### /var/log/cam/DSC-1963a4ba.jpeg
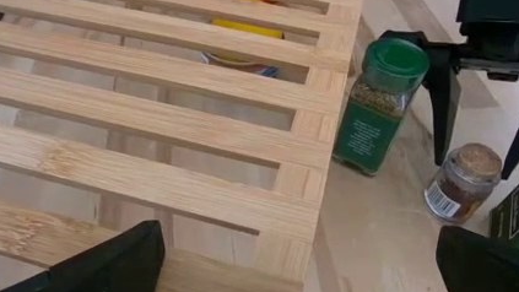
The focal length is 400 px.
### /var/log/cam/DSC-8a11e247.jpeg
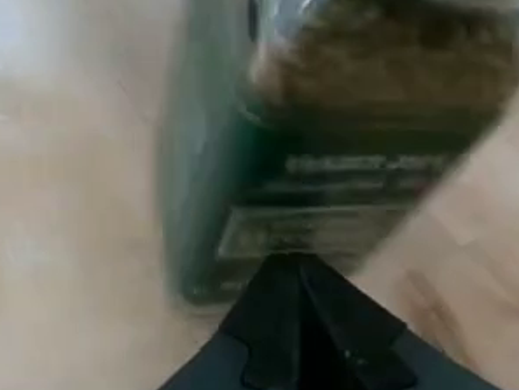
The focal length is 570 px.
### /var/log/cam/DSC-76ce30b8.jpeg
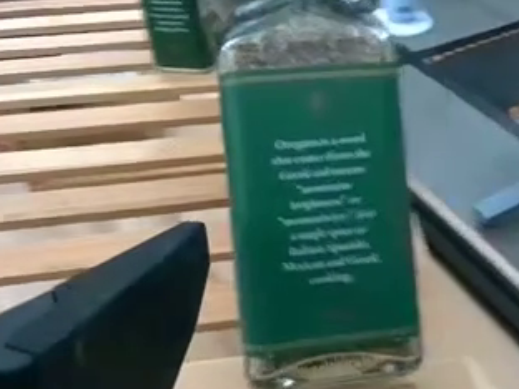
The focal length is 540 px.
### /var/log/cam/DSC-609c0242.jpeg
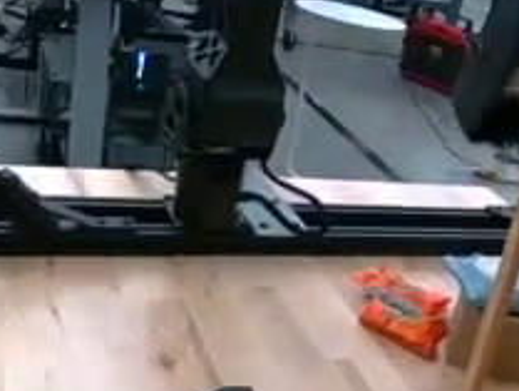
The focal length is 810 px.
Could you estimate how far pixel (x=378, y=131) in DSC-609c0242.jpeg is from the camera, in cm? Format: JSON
{"value_cm": 394}
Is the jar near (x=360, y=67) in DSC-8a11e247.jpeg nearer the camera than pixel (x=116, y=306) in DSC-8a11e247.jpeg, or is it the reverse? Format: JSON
{"value": "jar near (x=360, y=67) in DSC-8a11e247.jpeg"}
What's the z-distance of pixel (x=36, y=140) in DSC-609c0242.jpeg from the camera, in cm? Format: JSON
{"value_cm": 285}
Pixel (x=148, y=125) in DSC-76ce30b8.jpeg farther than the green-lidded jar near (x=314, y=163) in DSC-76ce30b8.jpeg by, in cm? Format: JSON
{"value_cm": 12}
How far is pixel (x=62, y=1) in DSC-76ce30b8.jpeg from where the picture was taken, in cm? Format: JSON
{"value_cm": 35}
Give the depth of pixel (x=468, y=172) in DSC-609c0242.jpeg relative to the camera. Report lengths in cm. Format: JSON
{"value_cm": 358}
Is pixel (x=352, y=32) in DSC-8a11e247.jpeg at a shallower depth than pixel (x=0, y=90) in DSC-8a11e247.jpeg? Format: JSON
{"value": true}
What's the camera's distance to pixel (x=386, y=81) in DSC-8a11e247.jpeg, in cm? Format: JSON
{"value_cm": 7}
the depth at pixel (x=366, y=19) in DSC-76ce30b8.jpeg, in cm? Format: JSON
{"value_cm": 12}
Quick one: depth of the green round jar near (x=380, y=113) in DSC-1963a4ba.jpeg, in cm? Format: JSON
{"value_cm": 29}
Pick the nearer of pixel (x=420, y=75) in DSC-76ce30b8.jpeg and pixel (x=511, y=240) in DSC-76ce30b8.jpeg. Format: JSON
{"value": "pixel (x=511, y=240) in DSC-76ce30b8.jpeg"}
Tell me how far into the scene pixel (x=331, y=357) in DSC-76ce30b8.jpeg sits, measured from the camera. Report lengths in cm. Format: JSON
{"value_cm": 12}
